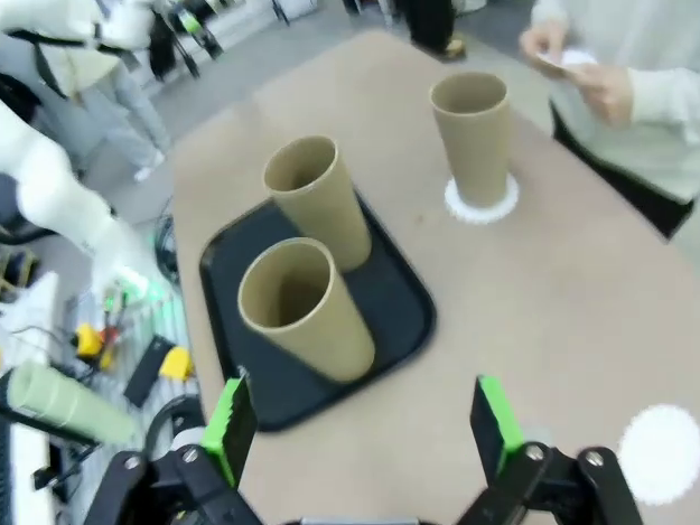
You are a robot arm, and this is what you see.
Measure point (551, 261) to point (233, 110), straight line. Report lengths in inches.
29.9
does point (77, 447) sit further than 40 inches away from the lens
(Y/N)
N
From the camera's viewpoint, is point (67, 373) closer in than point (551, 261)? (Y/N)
N
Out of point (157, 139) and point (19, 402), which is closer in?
point (19, 402)
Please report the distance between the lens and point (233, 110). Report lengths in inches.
34.4
